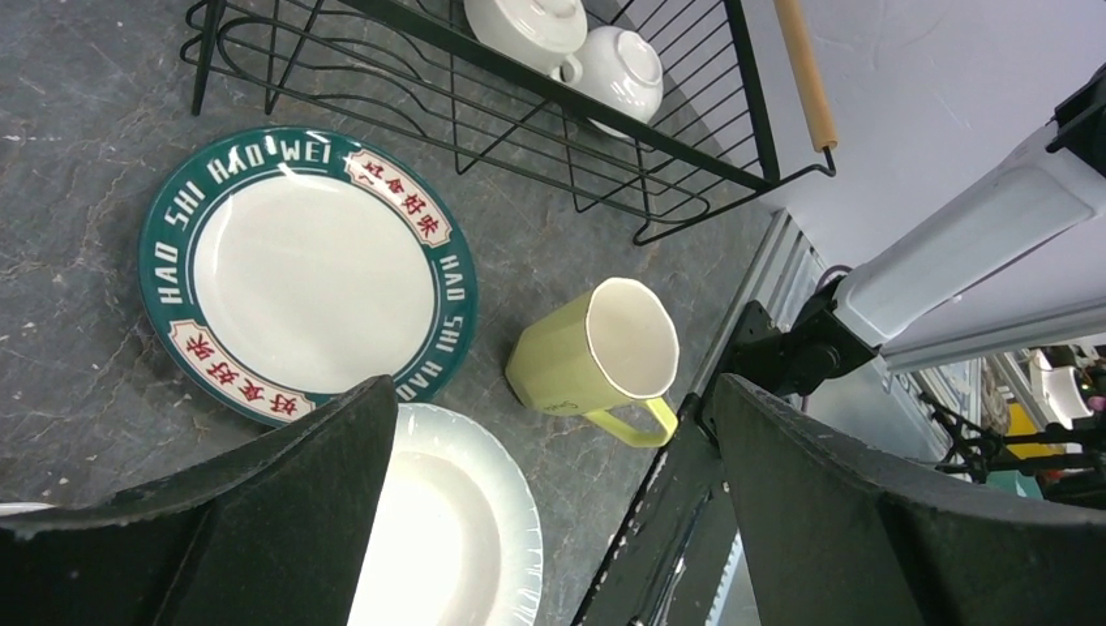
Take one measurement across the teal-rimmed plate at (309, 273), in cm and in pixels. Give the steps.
Physical size ≈ 19.8 cm
Edge pixels: (142, 297), (466, 244)
Size in pixels = √((466 − 142)² + (297 − 244)²) = 328 px
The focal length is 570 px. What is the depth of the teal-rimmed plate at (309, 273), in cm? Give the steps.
Distance from the camera = focal length × physical size / size in pixels = 570 × 19.8 / 328 = 34.4 cm
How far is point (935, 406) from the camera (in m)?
0.919
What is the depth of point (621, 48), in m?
0.527
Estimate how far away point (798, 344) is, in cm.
52.8
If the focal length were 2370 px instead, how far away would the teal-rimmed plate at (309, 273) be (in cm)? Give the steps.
Distance from the camera = focal length × physical size / size in pixels = 2370 × 19.8 / 328 = 143.1 cm
